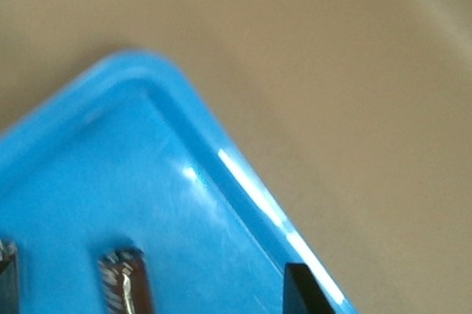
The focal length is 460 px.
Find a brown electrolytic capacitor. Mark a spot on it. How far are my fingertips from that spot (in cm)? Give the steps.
Where the fingertips would meet: pixel (149, 287), depth ≈ 16.4 cm
Brown electrolytic capacitor: pixel (128, 298), depth ≈ 29.1 cm
Forward = object depth − fingertip depth = 29.1 − 16.4 = 12.7 cm
Right of the fingertips ≈ -2.1 cm
Down from the fingertips ≈ 5.4 cm
Total distance = √(forward² + right² + down²) = √(12.7² + (-2.1)² + 5.4²) = 14.0 cm
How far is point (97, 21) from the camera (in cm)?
29.8
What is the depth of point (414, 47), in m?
0.335
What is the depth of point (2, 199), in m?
0.290
